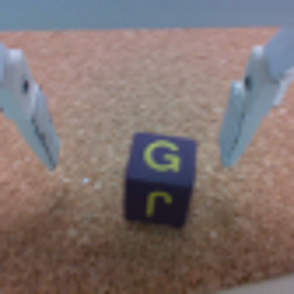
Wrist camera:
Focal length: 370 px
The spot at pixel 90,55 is 0 mm above the table.
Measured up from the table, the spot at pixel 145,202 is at 19 mm.
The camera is 173 mm above the table.
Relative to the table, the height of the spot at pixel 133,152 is 36 mm.
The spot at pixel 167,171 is 36 mm above the table.
